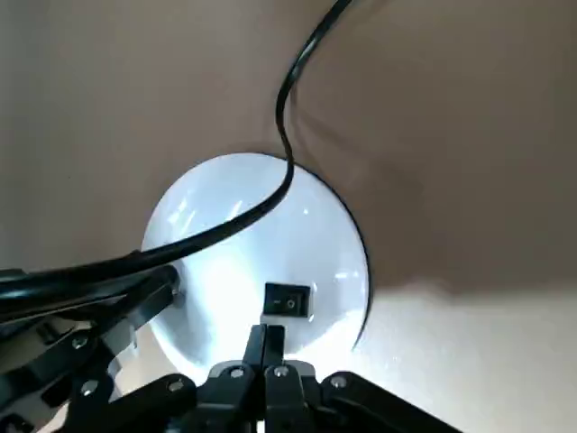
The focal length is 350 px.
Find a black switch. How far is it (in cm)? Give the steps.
Location: (288, 302)
Edge pixels: (264, 298), (310, 302)
Size in the image = √((310 − 264)² + (302 − 298)²) = 46 px
Actual size ≈ 2.4 cm
Depth = focal length × actual size ÷ size in the image = 350 × 2.4 ÷ 46 = 18.3 cm
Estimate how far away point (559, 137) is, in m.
0.151
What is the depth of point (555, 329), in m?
0.152
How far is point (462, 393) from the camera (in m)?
0.166
